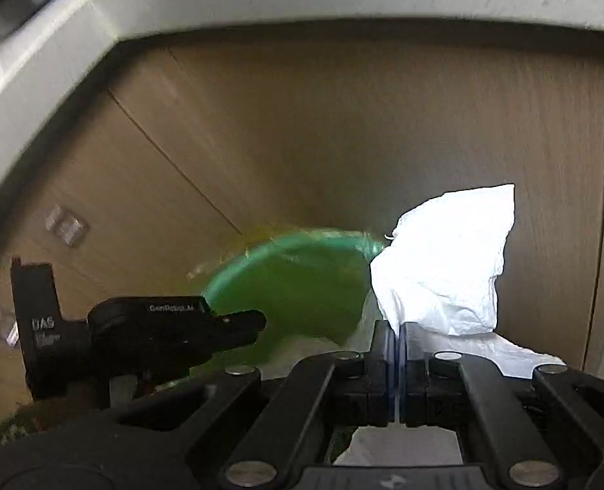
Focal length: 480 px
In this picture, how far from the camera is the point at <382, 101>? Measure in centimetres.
30.4 cm.
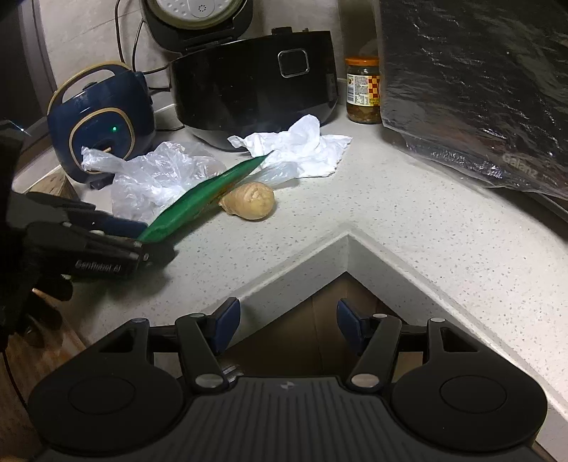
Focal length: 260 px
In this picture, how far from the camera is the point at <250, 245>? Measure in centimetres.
23.6 cm.
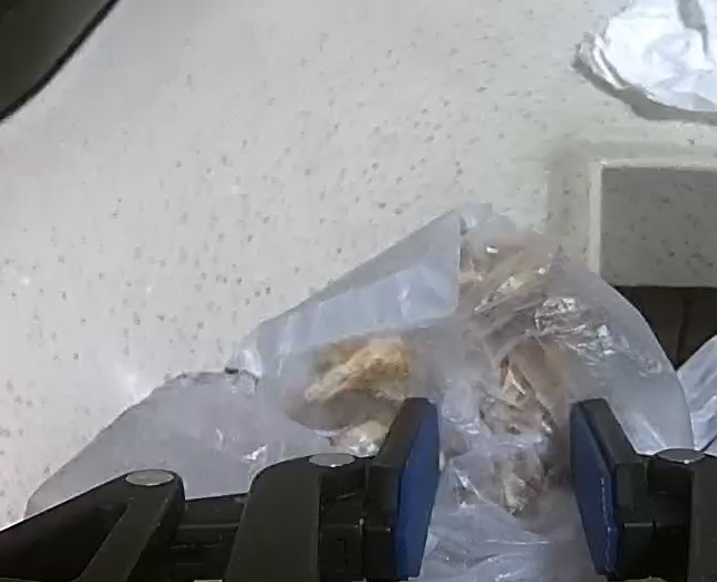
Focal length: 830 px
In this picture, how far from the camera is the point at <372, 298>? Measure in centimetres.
16.5 cm.
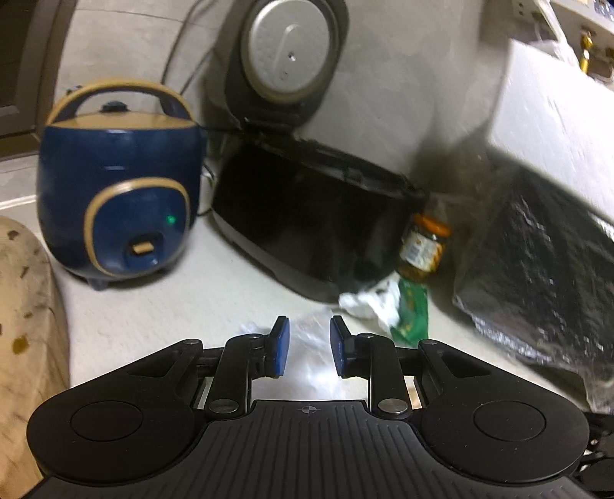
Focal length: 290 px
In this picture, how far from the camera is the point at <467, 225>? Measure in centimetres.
51.8 cm.
